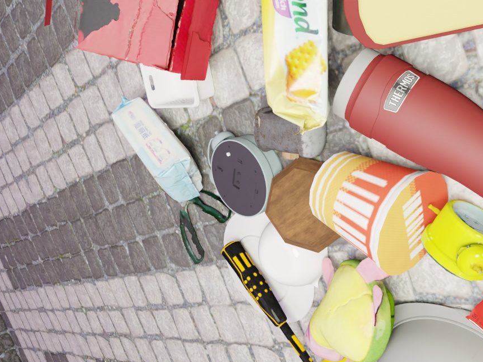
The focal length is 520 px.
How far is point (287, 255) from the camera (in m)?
0.745
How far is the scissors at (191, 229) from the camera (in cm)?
93.9
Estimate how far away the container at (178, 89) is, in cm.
81.3
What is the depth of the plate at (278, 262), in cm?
86.5
